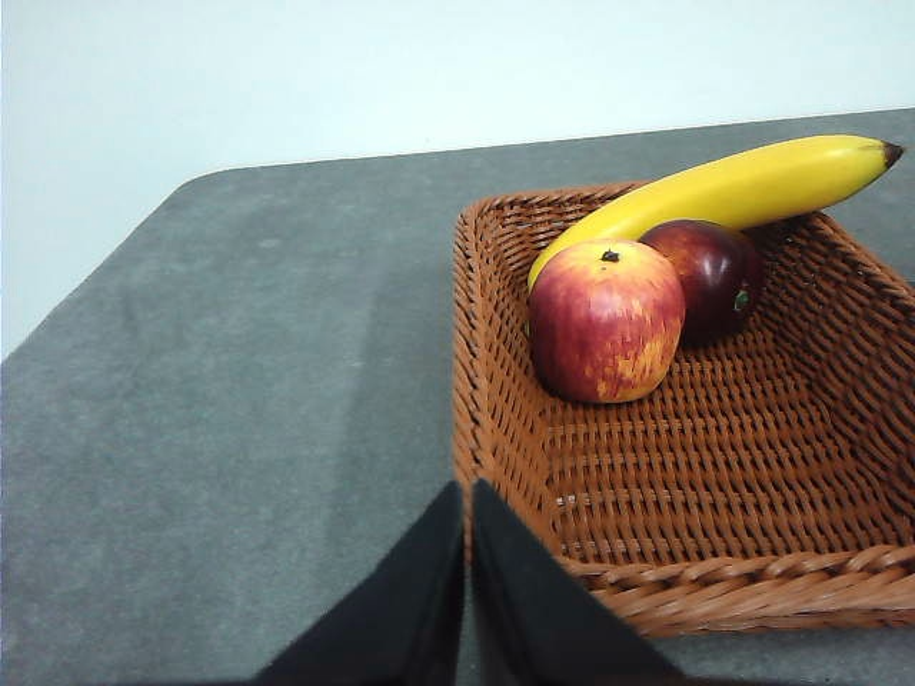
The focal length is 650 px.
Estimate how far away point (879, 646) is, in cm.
21.1
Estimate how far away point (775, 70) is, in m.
0.675
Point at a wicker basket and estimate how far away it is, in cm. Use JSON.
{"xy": [738, 499], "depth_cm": 25.8}
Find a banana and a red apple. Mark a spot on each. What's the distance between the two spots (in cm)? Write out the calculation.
Banana: pixel (792, 177), depth ≈ 32.8 cm
Red apple: pixel (605, 300), depth ≈ 27.3 cm
Difference across the image ≈ 12.4 cm
Depth difference = 32.8 - 27.3 = 5.5 cm
Total distance = √(difference across the image² + depth difference²) = √(12.4² + 5.5²) = 13.6 cm
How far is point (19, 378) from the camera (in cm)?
38.9
